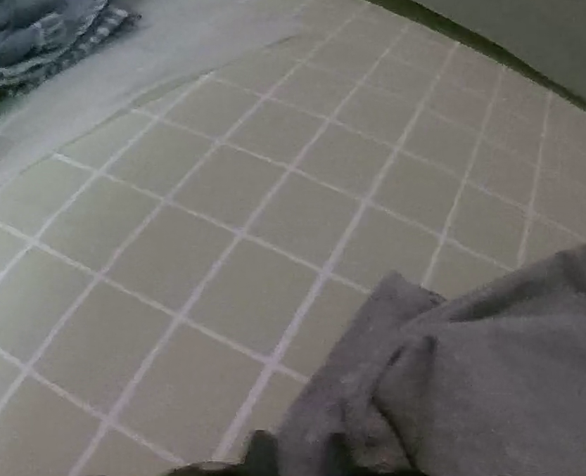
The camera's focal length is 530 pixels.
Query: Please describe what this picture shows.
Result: A dim, slightly blurry view of a greenish-grey surface with a grid of pale lines, with a crumpled grey cloth at the lower right and a bluish-grey fabric with a fringe-like edge at the upper left.
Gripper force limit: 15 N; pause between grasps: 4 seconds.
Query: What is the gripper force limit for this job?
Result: 15 N
Query: does point column 306, row 27 sit closer to the lens than point column 347, row 412 does
Result: No
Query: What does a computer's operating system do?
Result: It manages the computer's hardware and lets other programs run on it.
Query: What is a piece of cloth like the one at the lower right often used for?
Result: Wiping, covering or wearing
Query: What is the range offset of point column 532, row 9 behind the point located at column 231, row 233, in centimetres?
Result: 9.4
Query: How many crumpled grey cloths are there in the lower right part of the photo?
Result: There is one crumpled grey cloth there.
